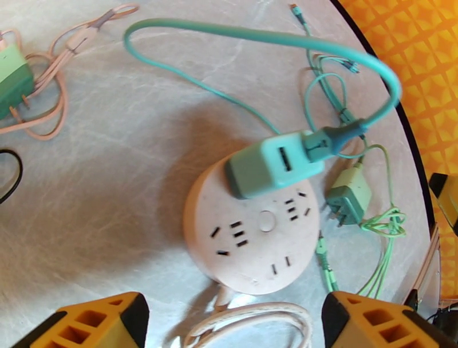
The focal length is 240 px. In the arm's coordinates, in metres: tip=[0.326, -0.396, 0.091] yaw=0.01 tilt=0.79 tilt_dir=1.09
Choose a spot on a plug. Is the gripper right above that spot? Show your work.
Plug: at (348, 196)
Going straight down, the gripper lands at: (186, 272)
Error right in the image ~ 0.142 m
Error up in the image ~ 0.058 m
Image right, in the arm's axes = (cos(yaw), sin(yaw)) = (cos(0.01), sin(0.01)) = (1.000, 0.010)
Image up, in the arm's axes = (-sin(yaw), cos(yaw)) = (-0.010, 1.000)
Move = error right * image right + error up * image up = 0.142 * (1.000, 0.010) + 0.058 * (-0.010, 1.000) = (0.141, 0.059) m
Goal = tip + move = (0.326, -0.396) + (0.141, 0.059) = (0.467, -0.337) m
Distance to move = sqrt(0.141**2 + 0.059**2) = 0.153 m
Lined up (within 0.02 m)? 0.153 >= 0.02, so no
